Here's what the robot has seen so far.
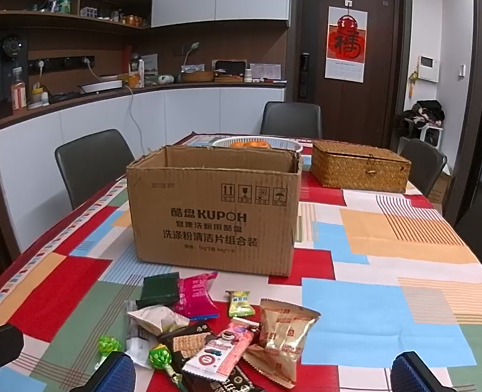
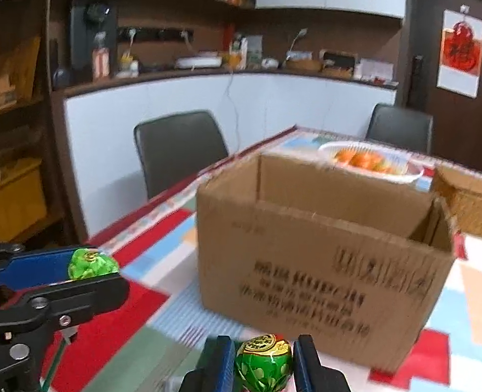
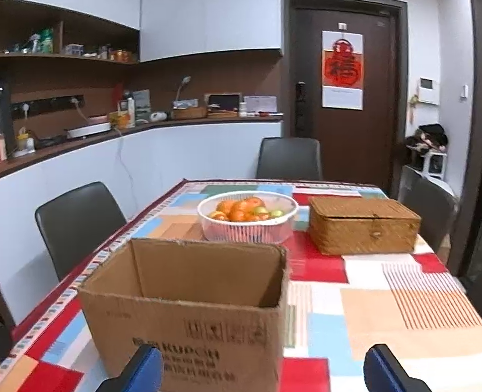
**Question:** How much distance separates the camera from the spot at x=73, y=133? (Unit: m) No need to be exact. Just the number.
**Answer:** 1.48

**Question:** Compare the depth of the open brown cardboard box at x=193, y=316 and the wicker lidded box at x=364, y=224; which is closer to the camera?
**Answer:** open brown cardboard box

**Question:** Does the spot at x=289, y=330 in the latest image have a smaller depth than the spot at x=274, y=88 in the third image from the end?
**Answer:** Yes.

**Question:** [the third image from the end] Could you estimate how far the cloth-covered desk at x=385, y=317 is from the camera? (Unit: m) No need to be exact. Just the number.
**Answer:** 0.34

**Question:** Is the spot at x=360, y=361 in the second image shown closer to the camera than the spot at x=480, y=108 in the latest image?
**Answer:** Yes.

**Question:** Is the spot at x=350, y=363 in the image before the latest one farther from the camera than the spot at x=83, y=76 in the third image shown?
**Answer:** No.

